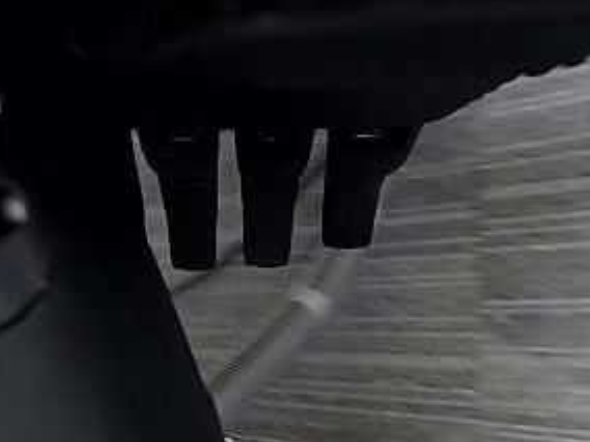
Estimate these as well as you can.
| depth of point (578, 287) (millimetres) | 580 |
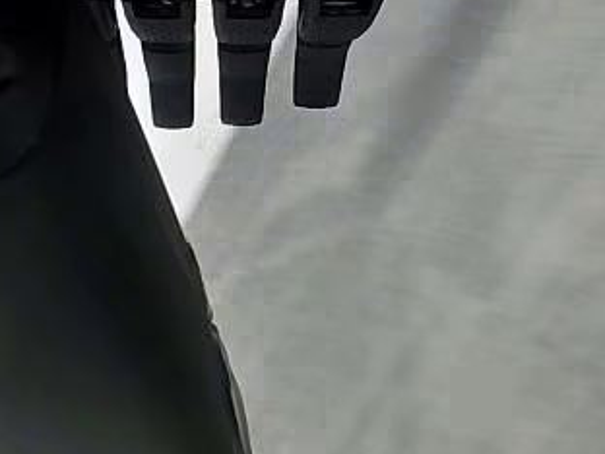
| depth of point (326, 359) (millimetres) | 817 |
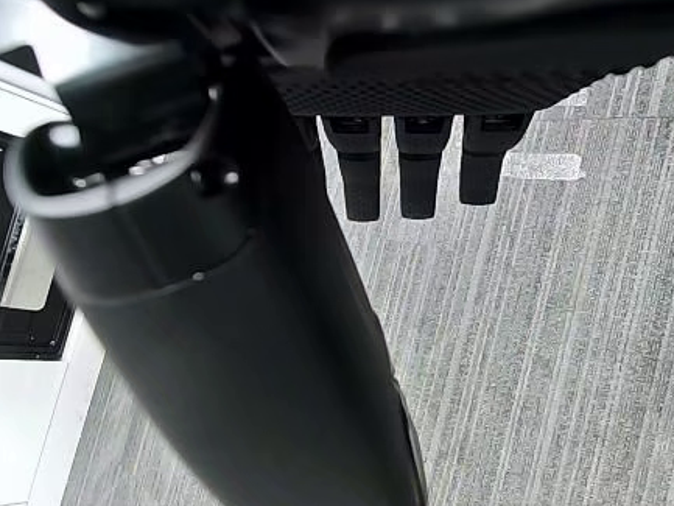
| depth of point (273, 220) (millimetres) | 54 |
